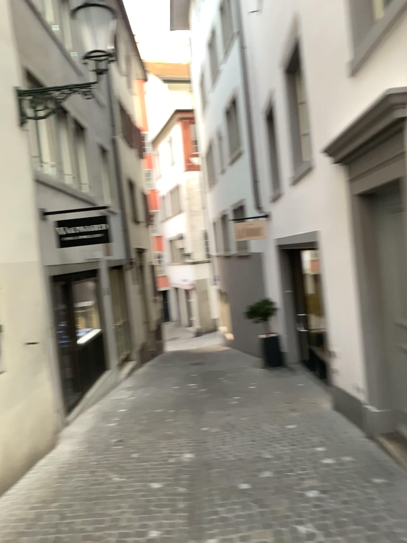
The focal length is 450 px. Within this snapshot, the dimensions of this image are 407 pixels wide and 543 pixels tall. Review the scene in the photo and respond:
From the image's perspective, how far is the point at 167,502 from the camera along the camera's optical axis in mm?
3547

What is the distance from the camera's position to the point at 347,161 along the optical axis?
434cm

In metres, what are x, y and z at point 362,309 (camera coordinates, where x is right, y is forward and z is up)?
(1.53, 4.39, -0.38)

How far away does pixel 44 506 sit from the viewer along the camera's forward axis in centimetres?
359

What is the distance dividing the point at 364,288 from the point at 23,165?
375 cm

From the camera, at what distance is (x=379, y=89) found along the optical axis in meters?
3.34

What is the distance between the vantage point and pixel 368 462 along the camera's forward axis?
389cm

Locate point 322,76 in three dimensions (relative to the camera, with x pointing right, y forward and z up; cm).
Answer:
(120, 462, 197)

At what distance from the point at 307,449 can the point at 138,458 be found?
1.67 m

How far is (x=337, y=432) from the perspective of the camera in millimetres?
4727

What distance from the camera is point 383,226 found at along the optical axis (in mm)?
4160

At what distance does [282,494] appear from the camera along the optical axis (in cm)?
348

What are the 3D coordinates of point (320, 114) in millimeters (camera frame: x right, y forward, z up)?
(1221, 4793, 1638)

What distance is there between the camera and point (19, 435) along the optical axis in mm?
4238

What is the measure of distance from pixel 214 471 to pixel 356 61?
12.3 feet
